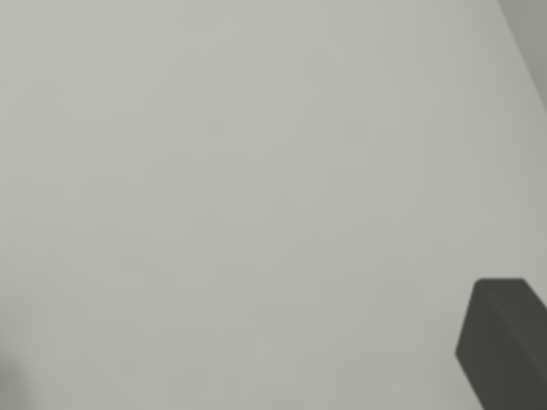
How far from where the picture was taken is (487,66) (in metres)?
0.145

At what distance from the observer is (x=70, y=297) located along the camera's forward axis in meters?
0.120

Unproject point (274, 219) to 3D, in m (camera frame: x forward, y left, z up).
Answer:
(0.131, 0.000, -0.003)

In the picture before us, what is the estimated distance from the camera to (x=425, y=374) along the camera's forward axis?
13.9cm

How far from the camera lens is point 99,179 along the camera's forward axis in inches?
4.81

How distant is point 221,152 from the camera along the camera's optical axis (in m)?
0.129

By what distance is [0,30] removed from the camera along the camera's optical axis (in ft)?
0.387

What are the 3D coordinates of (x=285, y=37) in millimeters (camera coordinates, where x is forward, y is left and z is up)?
(133, -3, 40)

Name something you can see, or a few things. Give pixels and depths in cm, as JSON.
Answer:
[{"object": "tray", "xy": [190, 157], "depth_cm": 12.7}]

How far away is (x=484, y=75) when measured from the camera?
0.145 meters

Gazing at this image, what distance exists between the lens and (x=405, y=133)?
14.0cm
